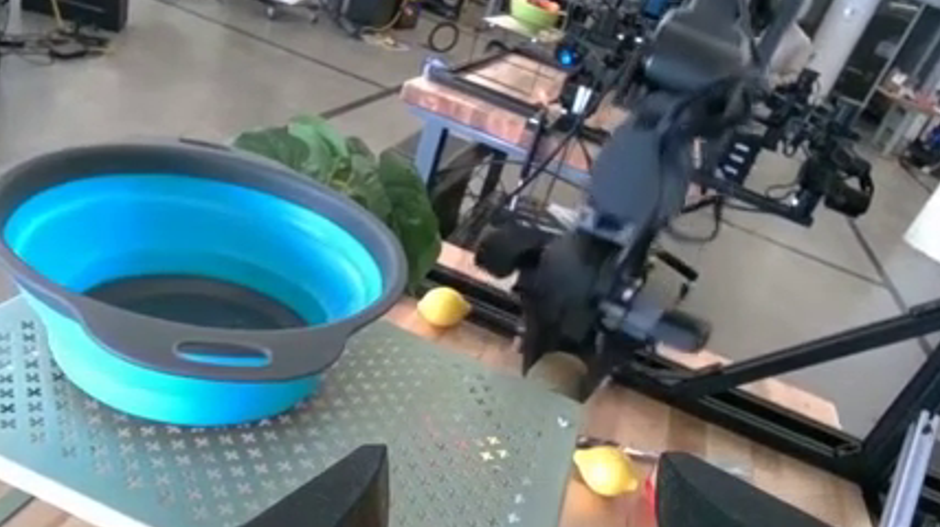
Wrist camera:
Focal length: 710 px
Prompt: To drag the blue bowl near (x=200, y=271) away from the centre of the photo, which way should it be pulled, left or right?
Response: left

Prompt: Mirror this picture across its vertical midline: is the blue bowl near (x=200, y=271) now left or right of centre?
Response: right

